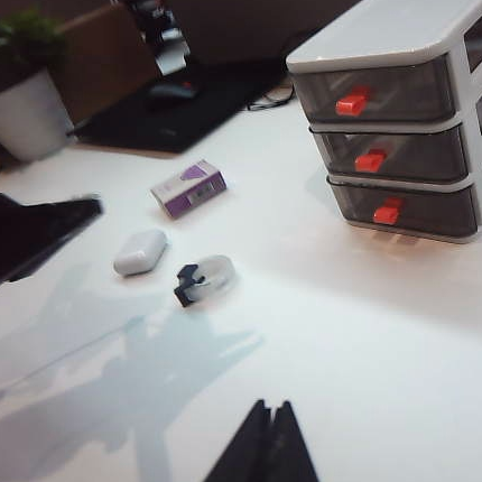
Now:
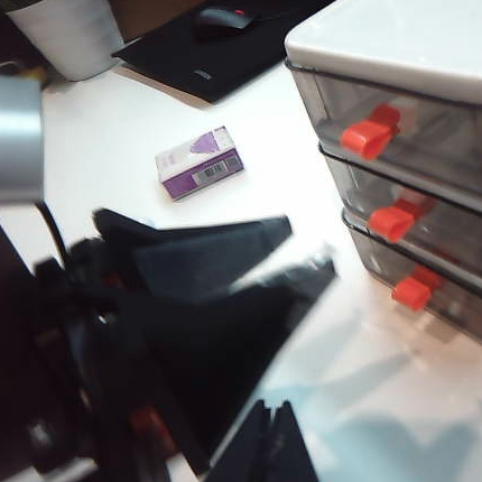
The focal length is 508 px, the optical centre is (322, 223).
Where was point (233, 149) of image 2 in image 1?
[218, 172]
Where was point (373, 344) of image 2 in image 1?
[365, 259]
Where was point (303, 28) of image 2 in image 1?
[297, 52]
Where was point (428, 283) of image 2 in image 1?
[395, 206]
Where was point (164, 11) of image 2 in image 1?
[106, 96]
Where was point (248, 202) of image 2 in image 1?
[239, 207]
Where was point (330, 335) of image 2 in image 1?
[333, 262]
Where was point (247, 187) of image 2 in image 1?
[235, 200]
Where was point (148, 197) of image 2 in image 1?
[149, 221]
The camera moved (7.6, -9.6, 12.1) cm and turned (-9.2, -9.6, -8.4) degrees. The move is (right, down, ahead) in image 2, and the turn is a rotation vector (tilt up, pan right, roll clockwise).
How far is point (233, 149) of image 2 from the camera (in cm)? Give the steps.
In image 1: (218, 172)
Lens distortion: small
Without the rotation = (218, 172) rotated by (9.2, 9.6, 8.4) degrees = (317, 81)
Parallax in x = 317 - 233 = 84 px
Pixels from centre = 317 - 322 = -5 px
Depth = (focal length * move right - pixels from centre * move ahead) / parallax = (508 * 7.6 - (-5) * 12.1) / 84 = (3860.8 - (-60.5)) / 84 = 3921.3 / 84 = 46.7 cm
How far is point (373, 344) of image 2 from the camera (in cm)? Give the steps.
In image 1: (365, 259)
Lens distortion: small
Without the rotation = (365, 259) rotated by (9.2, 9.6, 8.4) degrees = (453, 190)
Parallax in y = 190 - 344 = -154 px
Pixels from centre = 190 - 223 = -33 px
Depth = (focal length * move down - pixels from centre * move ahead) / parallax = (508 * (-9.6) - (-33) * 12.1) / (-154) = (-4876.8 - (-399.3)) / (-154) = -4477.5 / (-154) = 29.1 cm
